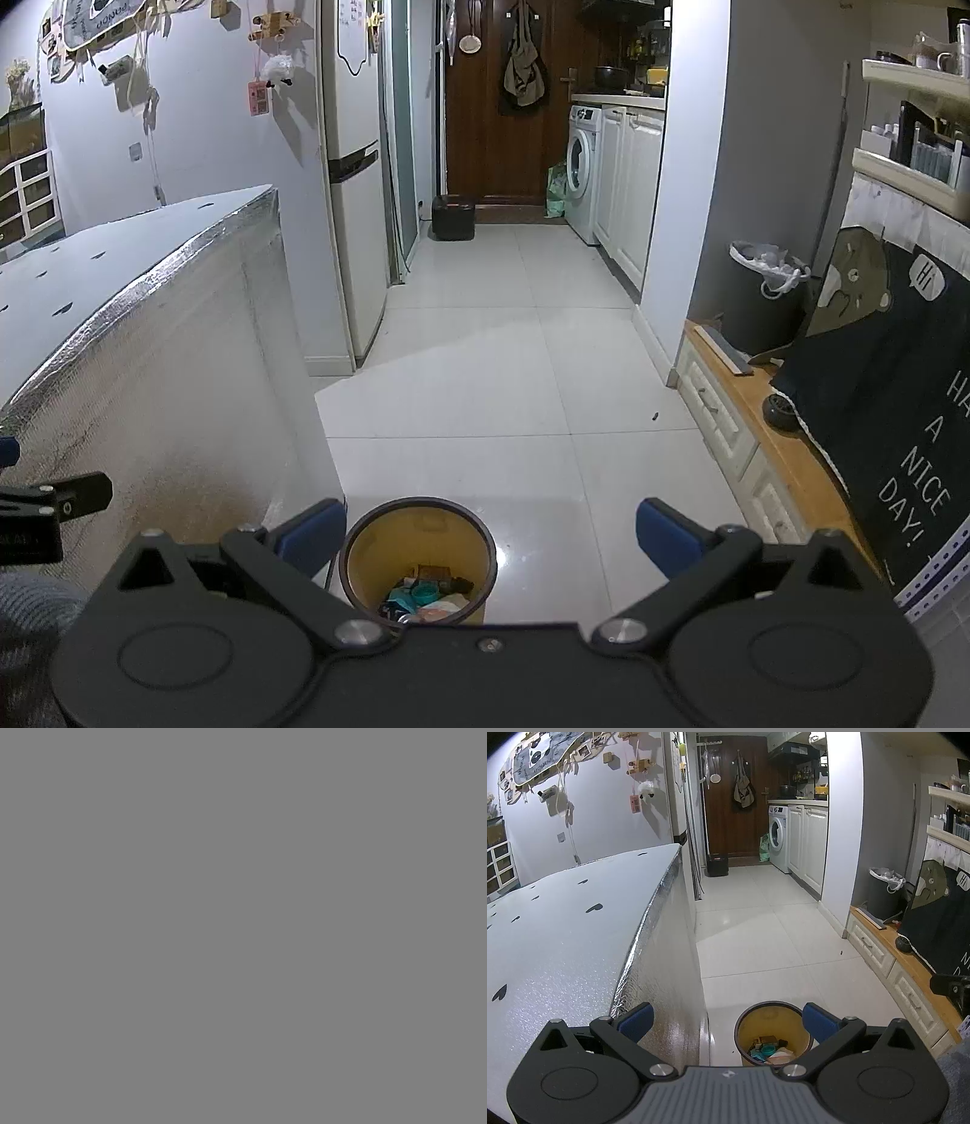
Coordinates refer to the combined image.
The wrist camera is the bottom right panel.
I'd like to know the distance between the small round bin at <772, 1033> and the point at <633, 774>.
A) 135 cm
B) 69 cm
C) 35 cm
A

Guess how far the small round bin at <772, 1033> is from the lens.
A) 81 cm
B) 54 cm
A

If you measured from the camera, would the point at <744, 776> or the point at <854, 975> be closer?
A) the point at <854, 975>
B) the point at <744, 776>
A

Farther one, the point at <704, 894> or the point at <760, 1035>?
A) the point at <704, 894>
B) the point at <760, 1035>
A

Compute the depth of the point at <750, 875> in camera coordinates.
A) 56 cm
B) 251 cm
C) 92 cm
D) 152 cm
B

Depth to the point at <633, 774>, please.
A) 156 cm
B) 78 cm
B

